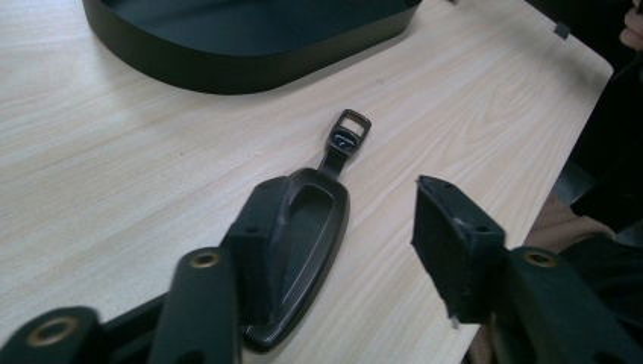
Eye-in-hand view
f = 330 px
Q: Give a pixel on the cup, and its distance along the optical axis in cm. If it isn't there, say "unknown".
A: unknown
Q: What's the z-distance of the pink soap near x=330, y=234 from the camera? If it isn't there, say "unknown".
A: unknown
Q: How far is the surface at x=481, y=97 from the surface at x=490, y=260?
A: approximately 26.2 centimeters
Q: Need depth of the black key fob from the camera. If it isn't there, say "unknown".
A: approximately 14.8 centimeters
